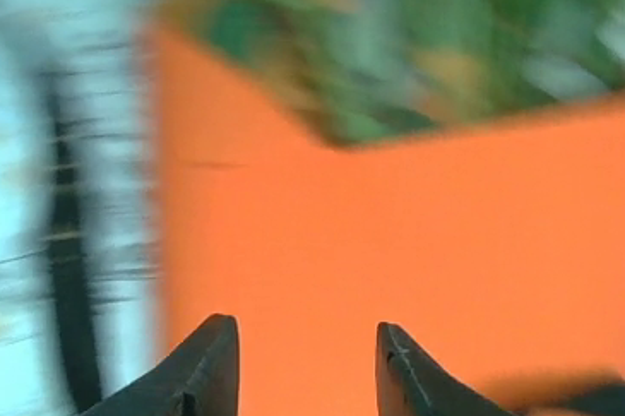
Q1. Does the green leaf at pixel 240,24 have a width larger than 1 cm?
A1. Yes.

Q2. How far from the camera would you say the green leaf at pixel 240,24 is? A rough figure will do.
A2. Depth: 28 cm.

